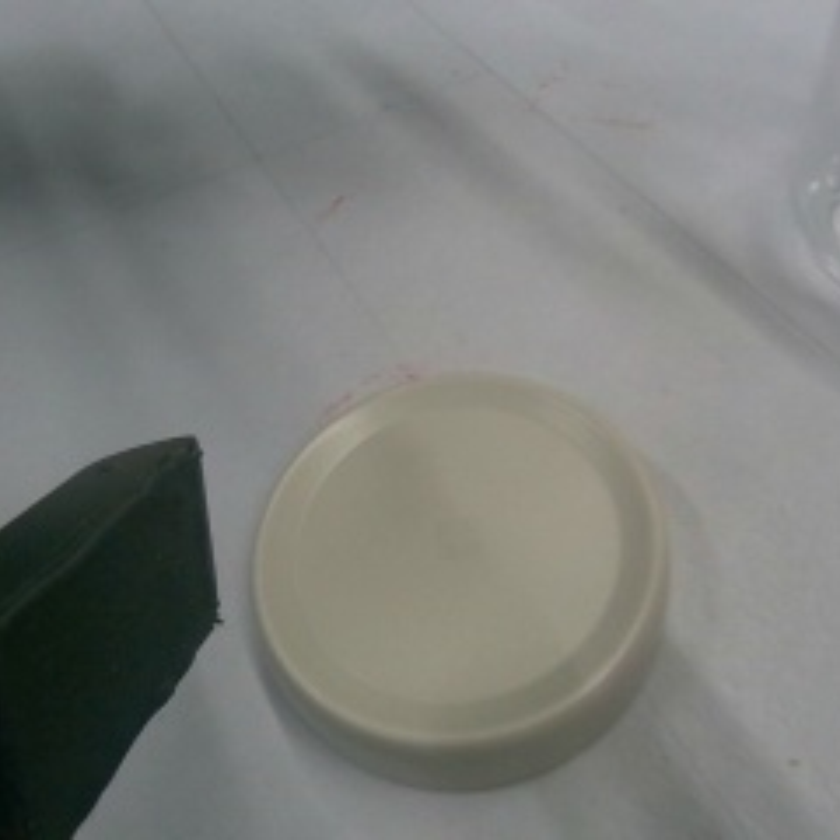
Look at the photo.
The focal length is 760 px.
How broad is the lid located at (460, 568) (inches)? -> ~3.0 inches
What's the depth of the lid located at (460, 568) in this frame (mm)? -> ~144 millimetres
